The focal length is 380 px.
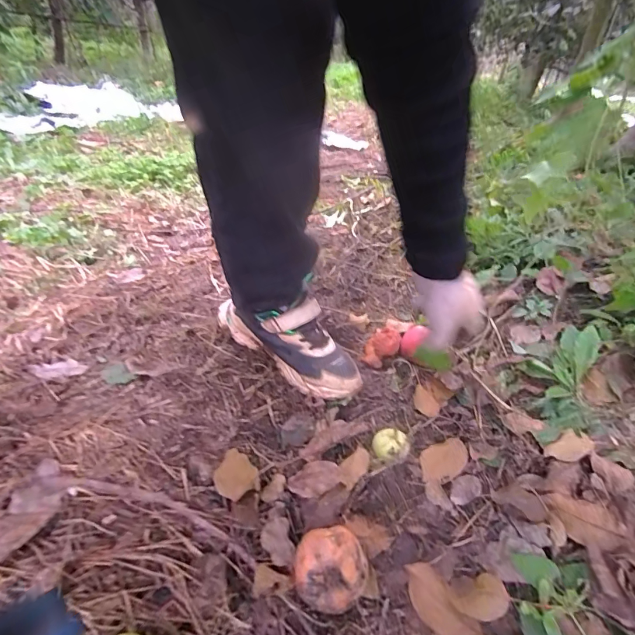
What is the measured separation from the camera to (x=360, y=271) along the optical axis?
831 millimetres

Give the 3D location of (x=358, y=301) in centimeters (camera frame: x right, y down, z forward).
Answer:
(8.1, -3.2, 75.1)

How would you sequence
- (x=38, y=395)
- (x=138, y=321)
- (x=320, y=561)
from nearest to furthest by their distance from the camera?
1. (x=320, y=561)
2. (x=38, y=395)
3. (x=138, y=321)

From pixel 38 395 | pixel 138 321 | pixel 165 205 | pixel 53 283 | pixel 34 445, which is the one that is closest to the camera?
pixel 34 445

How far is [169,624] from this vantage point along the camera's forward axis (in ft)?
1.003

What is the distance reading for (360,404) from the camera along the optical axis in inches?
20.77

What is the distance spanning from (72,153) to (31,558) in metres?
1.498

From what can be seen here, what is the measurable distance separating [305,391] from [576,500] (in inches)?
12.69

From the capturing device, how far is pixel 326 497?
1.336 ft

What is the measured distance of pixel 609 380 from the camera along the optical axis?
1.572 feet

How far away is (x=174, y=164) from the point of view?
51.96 inches

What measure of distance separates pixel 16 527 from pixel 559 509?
0.501 m

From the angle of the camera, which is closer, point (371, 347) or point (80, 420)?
point (80, 420)

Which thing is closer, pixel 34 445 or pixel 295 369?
pixel 34 445

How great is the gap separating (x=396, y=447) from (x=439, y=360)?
15.5cm

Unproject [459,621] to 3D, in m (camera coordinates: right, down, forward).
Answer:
(0.116, 0.249, 0.312)

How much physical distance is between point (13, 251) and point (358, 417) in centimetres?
79.5

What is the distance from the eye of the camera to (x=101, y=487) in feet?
1.254

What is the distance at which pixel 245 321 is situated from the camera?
0.584 meters

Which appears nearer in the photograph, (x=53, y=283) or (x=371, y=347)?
(x=371, y=347)

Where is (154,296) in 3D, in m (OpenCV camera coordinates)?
(-0.306, -0.040, 0.717)

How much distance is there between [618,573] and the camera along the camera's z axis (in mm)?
310

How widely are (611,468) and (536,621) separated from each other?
0.559 ft
